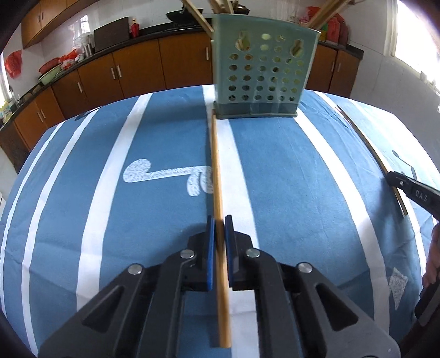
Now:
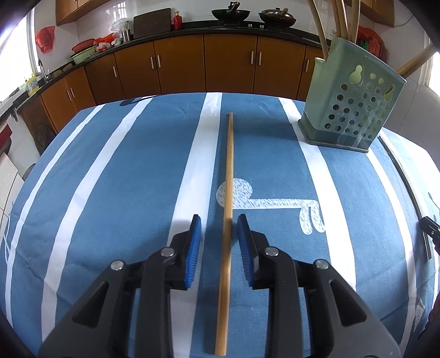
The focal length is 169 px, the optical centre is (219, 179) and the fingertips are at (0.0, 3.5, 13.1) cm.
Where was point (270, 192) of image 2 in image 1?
[164, 165]
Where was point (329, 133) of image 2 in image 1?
[236, 105]
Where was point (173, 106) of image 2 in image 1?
[111, 113]
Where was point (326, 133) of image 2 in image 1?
[233, 105]
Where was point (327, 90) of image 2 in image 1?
[218, 64]
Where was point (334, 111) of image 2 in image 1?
[233, 82]
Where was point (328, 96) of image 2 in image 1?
[220, 69]
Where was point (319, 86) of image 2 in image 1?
[215, 64]
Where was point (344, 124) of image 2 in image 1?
[251, 92]
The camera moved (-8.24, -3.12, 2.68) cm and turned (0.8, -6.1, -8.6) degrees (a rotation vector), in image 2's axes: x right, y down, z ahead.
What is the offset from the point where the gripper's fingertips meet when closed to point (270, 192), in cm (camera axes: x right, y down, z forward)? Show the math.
Match in image 1: (164, 165)
Lens distortion: small
With the camera's turn undone = (164, 165) rotated by (-0.8, 6.1, 8.6) degrees = (186, 161)
Parallax in x = 186 - 270 = -84 px
Pixels from centre = 186 - 219 = -33 px
Depth = (focal length * move right - pixels from centre * move ahead) / parallax = (169 * (-8.24) - (-33) * 2.68) / (-84) = (-1392.56 - (-88.44)) / (-84) = -1304.12 / (-84) = 15.5 cm
Right of the camera = (x - centre x) * depth / focal length = (270 - 219) * 15.5 / 169 = 4.7 cm
Down from the camera = (y - centre y) * depth / focal length = (192 - 179) * 15.5 / 169 = 1.2 cm
Offset = (right, down, depth) - fingertips = (4.7, 1.2, 15.5) - (0.0, 3.5, 13.1) = (4.7, -2.3, 2.4) cm
Would the fingertips close on that exact spot? no
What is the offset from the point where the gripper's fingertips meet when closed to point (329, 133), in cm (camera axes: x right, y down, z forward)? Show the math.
Match in image 1: (236, 105)
Lens distortion: too large to triangulate
Estimated depth ≈ 18.2 cm
Right of the camera ≈ 14.3 cm
Down from the camera ≈ -6.0 cm
Offset = (right, down, depth) - fingertips = (14.3, -6.0, 18.2) - (0.0, 3.5, 13.1) = (14.3, -9.5, 5.1) cm
Would the fingertips close on that exact spot? no
